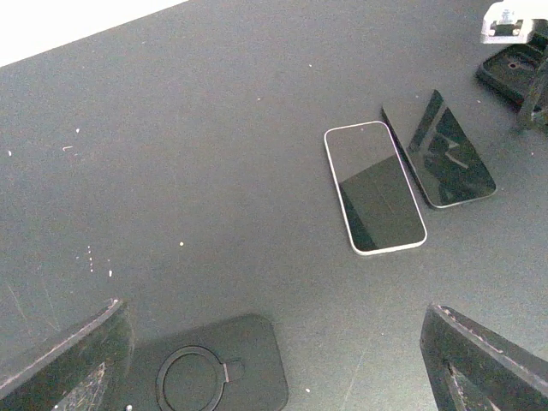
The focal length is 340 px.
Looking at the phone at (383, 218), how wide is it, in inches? Approximately 2.9 in.
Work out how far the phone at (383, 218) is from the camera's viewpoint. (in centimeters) Approximately 32.4 cm.
